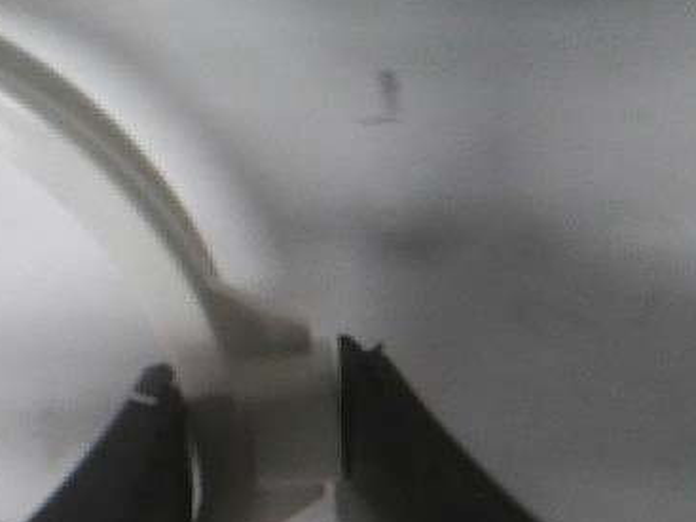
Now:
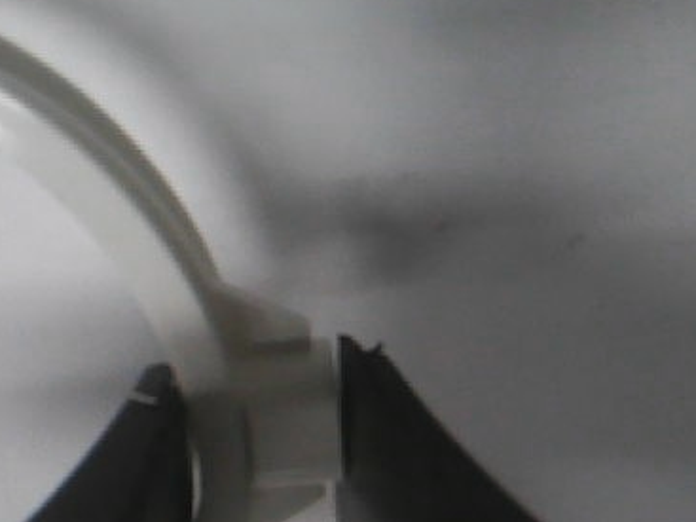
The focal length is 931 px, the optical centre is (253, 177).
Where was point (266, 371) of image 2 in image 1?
moved
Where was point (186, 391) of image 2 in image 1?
on the gripper
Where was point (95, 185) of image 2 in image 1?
moved
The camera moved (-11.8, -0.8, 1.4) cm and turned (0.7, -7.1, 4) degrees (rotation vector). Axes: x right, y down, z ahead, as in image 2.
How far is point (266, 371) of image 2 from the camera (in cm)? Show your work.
Match in image 1: it moved, so can't triangulate
Estimated depth ≈ 11.1 cm
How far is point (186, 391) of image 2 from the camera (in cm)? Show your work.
Match in image 1: it moves with the camera, so can't triangulate
Estimated depth ≈ 10.7 cm
